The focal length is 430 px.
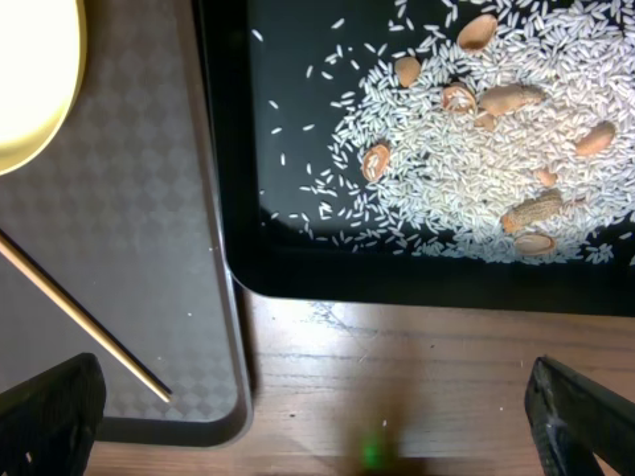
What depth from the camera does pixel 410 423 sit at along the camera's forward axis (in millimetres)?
317

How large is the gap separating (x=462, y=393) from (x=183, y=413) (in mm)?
212

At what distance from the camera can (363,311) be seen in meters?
0.281

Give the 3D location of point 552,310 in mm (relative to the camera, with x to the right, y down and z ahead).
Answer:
(123, 38, 227)

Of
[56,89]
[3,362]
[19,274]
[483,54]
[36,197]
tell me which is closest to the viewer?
[483,54]

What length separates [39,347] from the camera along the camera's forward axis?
1.053 ft

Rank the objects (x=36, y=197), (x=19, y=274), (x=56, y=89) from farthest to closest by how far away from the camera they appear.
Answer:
1. (x=19, y=274)
2. (x=36, y=197)
3. (x=56, y=89)

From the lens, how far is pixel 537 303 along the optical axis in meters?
0.230

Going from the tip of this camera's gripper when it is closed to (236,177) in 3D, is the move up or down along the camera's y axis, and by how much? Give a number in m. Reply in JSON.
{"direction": "up", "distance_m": 0.067}

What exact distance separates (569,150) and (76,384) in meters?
0.235

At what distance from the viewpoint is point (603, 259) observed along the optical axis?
244mm

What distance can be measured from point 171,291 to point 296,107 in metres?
0.149

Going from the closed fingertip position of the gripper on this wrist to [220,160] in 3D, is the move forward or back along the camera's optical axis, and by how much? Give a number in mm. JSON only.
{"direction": "forward", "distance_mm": 120}

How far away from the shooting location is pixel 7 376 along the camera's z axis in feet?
1.109

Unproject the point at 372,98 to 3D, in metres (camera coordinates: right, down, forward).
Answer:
(0.028, -0.072, 0.222)

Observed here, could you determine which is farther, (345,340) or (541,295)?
(345,340)

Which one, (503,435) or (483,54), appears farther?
(503,435)

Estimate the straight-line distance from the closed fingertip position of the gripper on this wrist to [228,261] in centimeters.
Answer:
14.3

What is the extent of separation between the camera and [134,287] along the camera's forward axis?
0.289m

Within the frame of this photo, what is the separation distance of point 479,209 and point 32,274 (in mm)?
293

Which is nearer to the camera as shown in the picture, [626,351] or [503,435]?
[626,351]

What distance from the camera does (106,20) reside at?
0.221 m

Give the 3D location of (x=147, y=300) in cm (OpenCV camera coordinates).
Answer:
(-11.7, 4.3, 29.2)

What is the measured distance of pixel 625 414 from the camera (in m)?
0.067

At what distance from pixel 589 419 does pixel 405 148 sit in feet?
0.581

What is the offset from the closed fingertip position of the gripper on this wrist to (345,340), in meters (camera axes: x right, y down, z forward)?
(0.021, 0.035, 0.198)

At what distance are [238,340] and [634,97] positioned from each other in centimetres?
26.1
